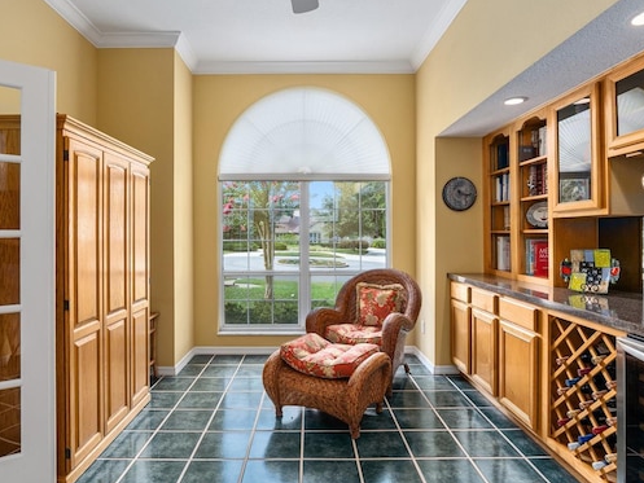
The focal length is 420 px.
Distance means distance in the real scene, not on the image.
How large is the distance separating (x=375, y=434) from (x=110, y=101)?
144 inches

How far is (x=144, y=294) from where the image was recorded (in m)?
3.27

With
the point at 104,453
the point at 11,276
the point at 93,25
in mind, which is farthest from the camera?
the point at 93,25

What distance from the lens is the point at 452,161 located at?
13.2ft

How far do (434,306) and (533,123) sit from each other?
1792 millimetres

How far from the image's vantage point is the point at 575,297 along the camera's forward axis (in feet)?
8.51

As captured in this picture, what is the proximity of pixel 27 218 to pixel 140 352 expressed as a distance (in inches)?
58.9

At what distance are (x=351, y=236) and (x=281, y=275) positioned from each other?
90 centimetres

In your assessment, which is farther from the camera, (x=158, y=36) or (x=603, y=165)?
(x=158, y=36)

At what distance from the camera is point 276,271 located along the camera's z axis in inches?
187

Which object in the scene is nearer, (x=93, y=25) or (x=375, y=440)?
(x=375, y=440)

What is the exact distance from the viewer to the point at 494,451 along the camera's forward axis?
2.68 meters

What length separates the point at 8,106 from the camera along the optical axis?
2028 millimetres

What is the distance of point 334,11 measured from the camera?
3.46 metres

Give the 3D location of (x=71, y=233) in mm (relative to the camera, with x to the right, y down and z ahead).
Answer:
(-1365, -43, 2258)

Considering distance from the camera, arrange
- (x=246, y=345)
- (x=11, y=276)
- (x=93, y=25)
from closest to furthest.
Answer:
1. (x=11, y=276)
2. (x=93, y=25)
3. (x=246, y=345)

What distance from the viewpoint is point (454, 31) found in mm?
3415

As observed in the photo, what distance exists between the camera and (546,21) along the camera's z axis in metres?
2.17

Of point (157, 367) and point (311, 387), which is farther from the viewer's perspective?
point (157, 367)

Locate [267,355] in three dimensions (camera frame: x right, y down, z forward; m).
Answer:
(-0.60, 1.24, 4.63)

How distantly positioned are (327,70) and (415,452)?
12.3 ft

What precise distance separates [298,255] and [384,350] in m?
1.79

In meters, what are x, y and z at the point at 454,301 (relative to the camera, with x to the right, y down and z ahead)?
(1.20, 0.54, 3.94)
